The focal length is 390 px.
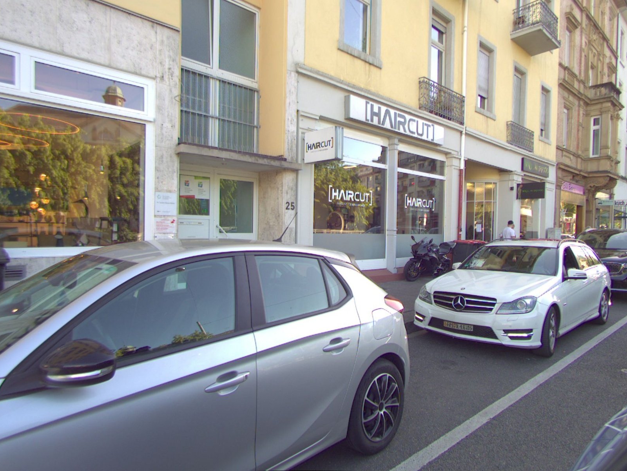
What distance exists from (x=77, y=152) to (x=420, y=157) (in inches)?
414

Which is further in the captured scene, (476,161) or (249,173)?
(476,161)

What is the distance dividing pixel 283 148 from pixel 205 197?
178 centimetres

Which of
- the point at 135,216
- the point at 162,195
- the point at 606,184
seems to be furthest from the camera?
the point at 606,184

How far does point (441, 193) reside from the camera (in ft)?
40.6

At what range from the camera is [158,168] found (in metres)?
5.98

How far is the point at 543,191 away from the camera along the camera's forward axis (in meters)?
14.9

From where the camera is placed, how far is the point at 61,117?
234 inches

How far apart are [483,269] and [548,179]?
11.2m

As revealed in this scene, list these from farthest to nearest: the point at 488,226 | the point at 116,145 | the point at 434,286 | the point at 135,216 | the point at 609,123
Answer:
the point at 609,123
the point at 488,226
the point at 116,145
the point at 135,216
the point at 434,286

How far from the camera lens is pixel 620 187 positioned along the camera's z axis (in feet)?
88.8

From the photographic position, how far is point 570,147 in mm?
19193

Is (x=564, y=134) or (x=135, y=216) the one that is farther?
(x=564, y=134)

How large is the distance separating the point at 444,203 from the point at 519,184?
514cm

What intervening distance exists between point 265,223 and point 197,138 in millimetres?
2117

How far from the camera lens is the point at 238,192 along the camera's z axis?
8965 mm

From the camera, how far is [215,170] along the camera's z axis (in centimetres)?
760

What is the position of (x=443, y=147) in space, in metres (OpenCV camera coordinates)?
(3.87, -2.54, 11.71)

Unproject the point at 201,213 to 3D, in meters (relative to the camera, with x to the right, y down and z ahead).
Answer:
(-2.16, -0.41, 7.39)

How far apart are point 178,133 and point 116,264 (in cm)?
481

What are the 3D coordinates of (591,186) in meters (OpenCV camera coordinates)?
(15.22, -2.61, 21.69)

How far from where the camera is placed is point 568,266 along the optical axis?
6215 millimetres

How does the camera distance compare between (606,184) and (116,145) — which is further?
(606,184)
